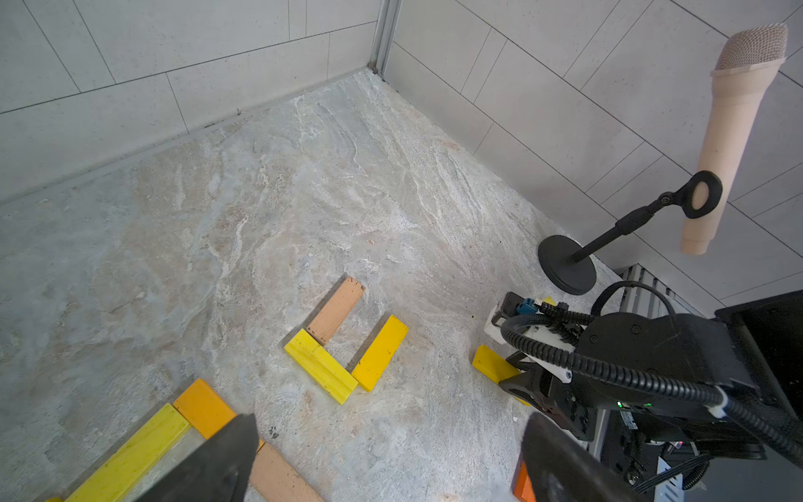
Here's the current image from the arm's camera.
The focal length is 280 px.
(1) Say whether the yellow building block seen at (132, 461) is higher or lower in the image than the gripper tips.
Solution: Lower
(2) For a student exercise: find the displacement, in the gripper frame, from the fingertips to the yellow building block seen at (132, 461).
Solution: Left 22 centimeters, down 16 centimeters and forward 8 centimeters
